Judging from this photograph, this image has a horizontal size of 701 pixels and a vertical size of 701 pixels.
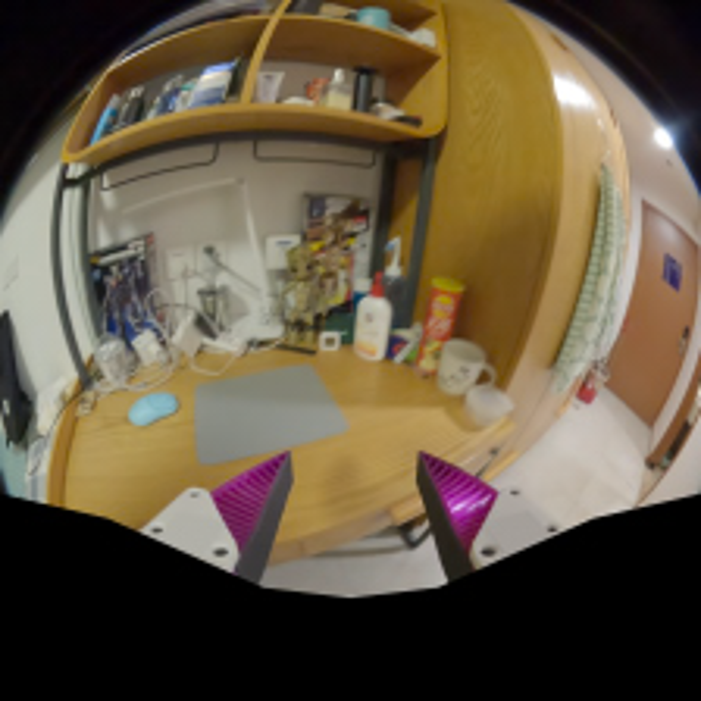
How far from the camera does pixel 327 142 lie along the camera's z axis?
49.5 cm

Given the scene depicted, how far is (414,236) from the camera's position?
0.638 metres

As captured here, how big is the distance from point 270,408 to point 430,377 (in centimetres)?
35.6

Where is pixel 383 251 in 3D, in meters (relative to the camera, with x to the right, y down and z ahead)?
(0.097, -0.295, 0.789)

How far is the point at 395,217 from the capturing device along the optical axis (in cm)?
71.9

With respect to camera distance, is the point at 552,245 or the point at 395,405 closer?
the point at 552,245

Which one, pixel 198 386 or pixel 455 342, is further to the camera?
pixel 455 342

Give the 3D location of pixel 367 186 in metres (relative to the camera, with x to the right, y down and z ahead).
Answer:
(0.049, -0.486, 0.710)

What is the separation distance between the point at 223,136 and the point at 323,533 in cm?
73.4

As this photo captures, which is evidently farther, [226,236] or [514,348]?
[226,236]

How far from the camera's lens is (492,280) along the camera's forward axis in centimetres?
48.9

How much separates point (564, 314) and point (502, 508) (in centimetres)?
64.0

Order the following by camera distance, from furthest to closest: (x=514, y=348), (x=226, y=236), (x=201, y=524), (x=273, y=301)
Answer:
(x=273, y=301) > (x=226, y=236) > (x=514, y=348) > (x=201, y=524)

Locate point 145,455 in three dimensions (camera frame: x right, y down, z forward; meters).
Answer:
(-0.353, 0.182, 0.341)

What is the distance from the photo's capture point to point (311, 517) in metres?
0.313

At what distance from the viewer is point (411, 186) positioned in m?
0.630

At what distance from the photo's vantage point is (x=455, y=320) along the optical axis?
55.5 centimetres

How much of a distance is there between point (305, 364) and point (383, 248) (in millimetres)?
427

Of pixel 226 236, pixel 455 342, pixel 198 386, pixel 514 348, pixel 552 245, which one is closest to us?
pixel 552 245

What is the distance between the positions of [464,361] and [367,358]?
0.230 metres

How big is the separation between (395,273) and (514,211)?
35.7 centimetres

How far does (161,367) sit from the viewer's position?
0.545 meters

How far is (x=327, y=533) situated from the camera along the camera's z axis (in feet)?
1.010
